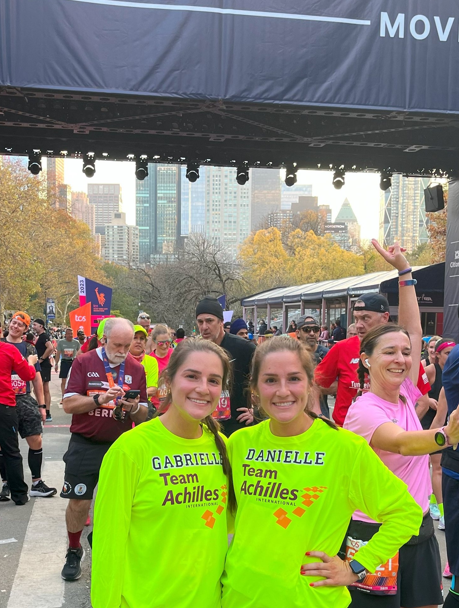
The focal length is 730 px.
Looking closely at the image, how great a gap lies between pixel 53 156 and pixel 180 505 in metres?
14.9

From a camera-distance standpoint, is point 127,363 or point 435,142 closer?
point 127,363

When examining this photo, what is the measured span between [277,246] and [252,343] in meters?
62.1

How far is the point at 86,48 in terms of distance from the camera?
11.2m

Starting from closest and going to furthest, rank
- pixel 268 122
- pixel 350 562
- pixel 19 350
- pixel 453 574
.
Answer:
pixel 350 562 < pixel 453 574 < pixel 19 350 < pixel 268 122

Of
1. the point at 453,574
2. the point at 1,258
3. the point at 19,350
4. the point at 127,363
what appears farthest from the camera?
the point at 1,258

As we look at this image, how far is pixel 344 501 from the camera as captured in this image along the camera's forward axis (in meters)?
2.30

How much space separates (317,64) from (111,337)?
25.5 ft

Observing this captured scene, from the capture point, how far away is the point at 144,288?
5374 cm

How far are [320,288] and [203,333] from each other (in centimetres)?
2666

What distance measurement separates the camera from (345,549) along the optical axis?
2.65 metres

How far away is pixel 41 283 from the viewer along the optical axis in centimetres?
5973

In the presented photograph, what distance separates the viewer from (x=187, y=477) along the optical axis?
7.33ft

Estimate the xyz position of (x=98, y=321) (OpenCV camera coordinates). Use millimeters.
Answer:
(-3343, 465, 18616)

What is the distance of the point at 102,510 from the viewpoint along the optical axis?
84.9 inches

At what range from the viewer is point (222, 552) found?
87.8 inches

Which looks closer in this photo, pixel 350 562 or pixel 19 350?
pixel 350 562

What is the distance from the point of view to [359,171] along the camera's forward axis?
1738cm

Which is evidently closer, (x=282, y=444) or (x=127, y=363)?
(x=282, y=444)

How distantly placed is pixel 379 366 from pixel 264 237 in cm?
6683

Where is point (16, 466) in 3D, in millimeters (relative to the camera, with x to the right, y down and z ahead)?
(-2437, 1860, 8136)

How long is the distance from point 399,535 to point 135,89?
1004 centimetres

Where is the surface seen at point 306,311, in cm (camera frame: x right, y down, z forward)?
(369, 41, 3518)
